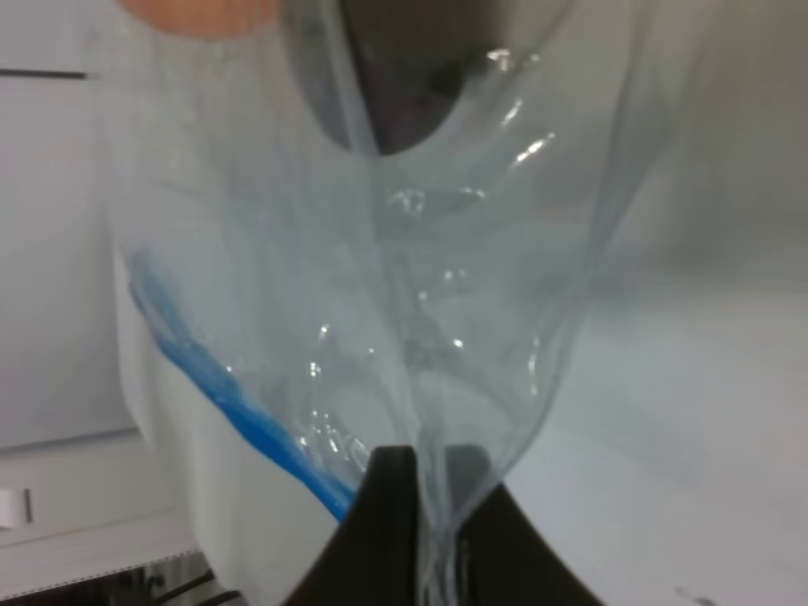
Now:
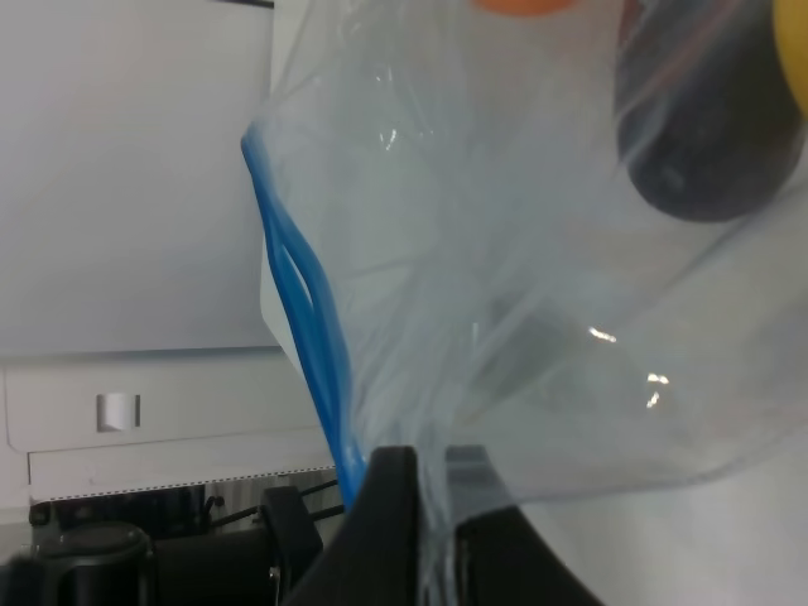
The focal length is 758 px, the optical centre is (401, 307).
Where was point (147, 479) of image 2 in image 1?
[47, 577]
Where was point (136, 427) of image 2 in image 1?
[29, 523]
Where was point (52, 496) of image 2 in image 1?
out of view
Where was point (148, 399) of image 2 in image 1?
[38, 492]
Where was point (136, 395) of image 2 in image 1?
[26, 489]
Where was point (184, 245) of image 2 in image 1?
[31, 332]
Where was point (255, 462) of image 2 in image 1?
[164, 543]
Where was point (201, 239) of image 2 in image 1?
[48, 323]
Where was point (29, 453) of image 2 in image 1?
out of view
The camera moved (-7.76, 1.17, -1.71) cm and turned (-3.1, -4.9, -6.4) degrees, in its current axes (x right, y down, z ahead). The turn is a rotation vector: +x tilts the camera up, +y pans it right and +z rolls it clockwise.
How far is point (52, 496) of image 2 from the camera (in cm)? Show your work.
Match in image 1: out of view, so can't triangulate
Estimated depth ≈ 154.0 cm
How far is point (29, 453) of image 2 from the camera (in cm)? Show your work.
Match in image 1: out of view, so can't triangulate
Estimated depth ≈ 148.2 cm
